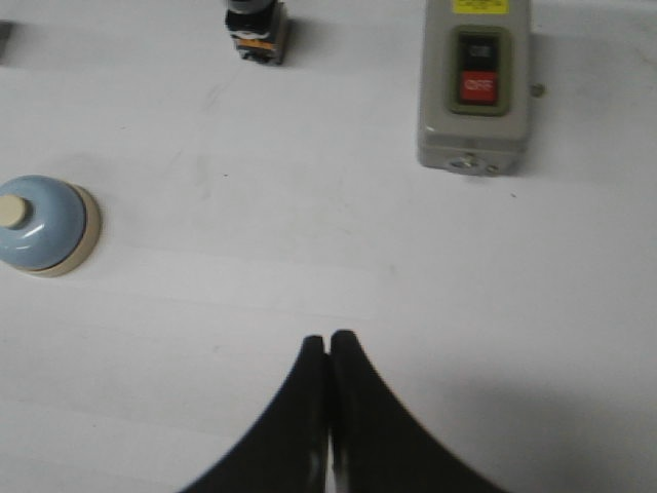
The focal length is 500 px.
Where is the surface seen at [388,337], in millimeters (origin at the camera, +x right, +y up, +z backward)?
(38, -61, -300)

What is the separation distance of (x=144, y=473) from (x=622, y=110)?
0.37 meters

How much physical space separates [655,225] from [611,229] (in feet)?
0.09

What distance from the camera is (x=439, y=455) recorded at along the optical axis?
6.9cm

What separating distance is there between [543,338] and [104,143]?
306 millimetres

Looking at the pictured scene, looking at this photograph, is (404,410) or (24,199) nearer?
(404,410)

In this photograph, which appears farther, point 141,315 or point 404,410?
point 141,315

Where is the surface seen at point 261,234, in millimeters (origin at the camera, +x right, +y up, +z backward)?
(-41, 0, -321)

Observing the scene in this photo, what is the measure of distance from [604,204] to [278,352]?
21.7 centimetres

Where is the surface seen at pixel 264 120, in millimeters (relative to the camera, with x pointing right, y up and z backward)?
(-41, 77, -342)

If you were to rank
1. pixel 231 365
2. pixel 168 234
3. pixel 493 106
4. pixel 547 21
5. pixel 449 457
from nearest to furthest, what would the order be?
pixel 449 457, pixel 493 106, pixel 231 365, pixel 168 234, pixel 547 21

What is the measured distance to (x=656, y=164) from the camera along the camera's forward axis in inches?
12.42

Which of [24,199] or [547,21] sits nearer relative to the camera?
[24,199]

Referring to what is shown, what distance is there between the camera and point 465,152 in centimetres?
29.2

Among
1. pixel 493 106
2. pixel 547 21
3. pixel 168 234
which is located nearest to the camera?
pixel 493 106

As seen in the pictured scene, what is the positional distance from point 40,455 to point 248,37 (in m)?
0.28

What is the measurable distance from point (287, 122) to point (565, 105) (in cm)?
18.1

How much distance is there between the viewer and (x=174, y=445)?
0.963ft

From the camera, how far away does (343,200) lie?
323 mm

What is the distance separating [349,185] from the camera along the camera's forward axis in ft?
1.07

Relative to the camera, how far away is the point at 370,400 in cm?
8.4

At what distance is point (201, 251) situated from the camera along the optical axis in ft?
1.05

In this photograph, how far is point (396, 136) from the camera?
0.33m
